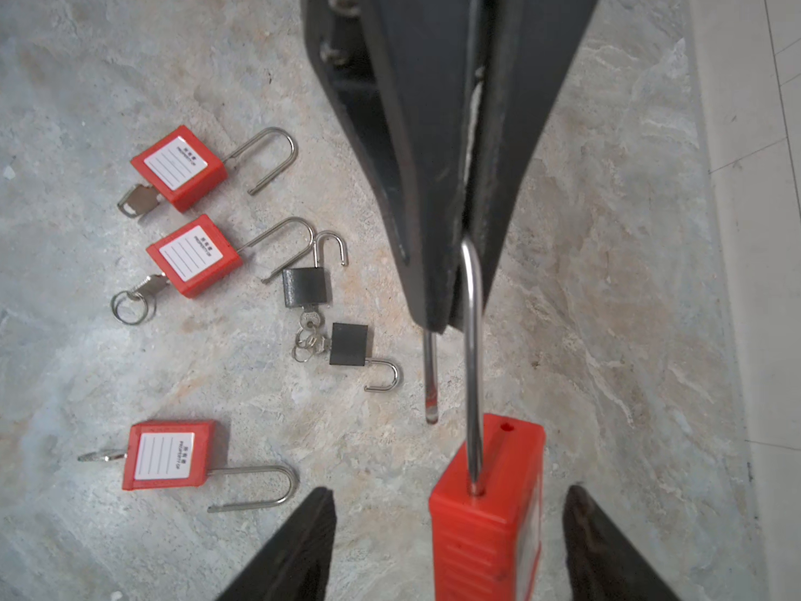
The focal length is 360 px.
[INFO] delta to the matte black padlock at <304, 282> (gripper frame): left by 105 millimeters; down by 32 millimeters; forward by 206 millimeters
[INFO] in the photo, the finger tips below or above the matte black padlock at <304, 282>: below
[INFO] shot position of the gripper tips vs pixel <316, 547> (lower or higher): higher
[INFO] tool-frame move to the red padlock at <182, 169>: left by 184 millimeters; up by 47 millimeters; forward by 219 millimeters
